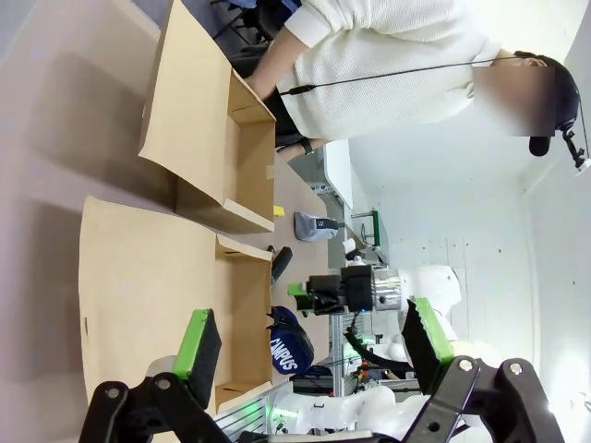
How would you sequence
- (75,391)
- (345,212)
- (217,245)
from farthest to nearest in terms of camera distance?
(345,212)
(217,245)
(75,391)

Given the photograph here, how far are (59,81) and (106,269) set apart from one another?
0.740 ft

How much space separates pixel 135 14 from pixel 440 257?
3645mm

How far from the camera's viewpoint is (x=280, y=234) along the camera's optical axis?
86.3cm

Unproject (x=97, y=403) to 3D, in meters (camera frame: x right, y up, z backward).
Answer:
(-0.061, -0.054, -0.080)

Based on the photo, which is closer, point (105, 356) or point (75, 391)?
point (105, 356)

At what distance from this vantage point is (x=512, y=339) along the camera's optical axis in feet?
9.39

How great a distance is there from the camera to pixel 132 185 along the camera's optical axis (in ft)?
1.32

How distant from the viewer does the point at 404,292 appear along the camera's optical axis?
2.060ft

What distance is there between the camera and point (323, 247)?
4.010 feet

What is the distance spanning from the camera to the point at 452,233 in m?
3.50

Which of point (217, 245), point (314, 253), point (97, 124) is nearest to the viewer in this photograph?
point (97, 124)

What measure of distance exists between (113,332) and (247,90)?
0.47 meters

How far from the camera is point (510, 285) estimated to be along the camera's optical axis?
10.032 ft

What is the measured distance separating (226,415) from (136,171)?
66.7 centimetres

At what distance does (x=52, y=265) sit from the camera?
280 mm

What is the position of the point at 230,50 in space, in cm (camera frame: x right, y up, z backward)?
(-46.4, 125.5, -213.1)

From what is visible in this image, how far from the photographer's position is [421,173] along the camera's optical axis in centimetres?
354.4

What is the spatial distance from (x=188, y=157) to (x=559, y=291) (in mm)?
3440

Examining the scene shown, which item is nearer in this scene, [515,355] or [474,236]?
[515,355]

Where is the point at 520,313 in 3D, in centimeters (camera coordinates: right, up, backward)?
(238.9, -92.5, -291.7)

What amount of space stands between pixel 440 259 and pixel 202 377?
3.73 metres

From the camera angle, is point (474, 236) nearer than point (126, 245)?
No
